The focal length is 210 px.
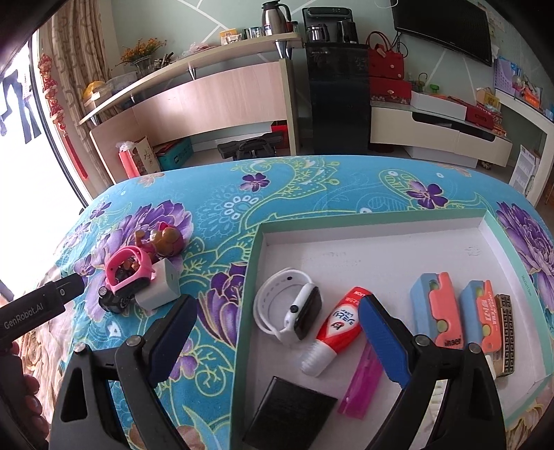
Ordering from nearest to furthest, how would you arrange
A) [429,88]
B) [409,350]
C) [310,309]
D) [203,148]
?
[409,350], [310,309], [429,88], [203,148]

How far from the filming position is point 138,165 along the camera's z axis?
43.12 inches

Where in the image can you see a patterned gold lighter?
(506, 332)

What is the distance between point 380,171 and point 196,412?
357 mm

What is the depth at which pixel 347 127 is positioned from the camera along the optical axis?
39.99 inches

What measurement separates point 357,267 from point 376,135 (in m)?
1.17

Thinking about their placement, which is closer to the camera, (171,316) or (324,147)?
(171,316)

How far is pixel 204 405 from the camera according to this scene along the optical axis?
11.8cm

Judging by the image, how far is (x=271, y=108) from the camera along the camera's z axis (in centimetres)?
114.6

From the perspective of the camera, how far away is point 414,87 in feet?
3.11

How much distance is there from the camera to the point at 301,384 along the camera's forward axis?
124mm

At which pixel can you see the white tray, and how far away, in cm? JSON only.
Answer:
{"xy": [381, 228], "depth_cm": 19.9}

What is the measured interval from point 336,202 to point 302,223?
0.234 ft

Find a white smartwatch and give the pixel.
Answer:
[287,310]

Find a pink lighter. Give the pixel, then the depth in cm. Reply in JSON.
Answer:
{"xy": [360, 381], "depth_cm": 11.1}

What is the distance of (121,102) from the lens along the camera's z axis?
42.00 inches

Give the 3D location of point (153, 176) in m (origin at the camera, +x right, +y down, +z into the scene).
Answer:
(-0.270, -0.137, 0.399)

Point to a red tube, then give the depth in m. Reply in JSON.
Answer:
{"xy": [338, 327], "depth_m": 0.131}

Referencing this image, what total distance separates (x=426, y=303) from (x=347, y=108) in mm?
1128

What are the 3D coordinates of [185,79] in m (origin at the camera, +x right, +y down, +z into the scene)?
(-0.668, -1.172, 1.141)

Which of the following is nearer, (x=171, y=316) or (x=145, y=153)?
(x=171, y=316)

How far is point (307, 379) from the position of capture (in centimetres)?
12.6

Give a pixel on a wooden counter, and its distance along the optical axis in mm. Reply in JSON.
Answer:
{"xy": [208, 97], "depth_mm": 1105}
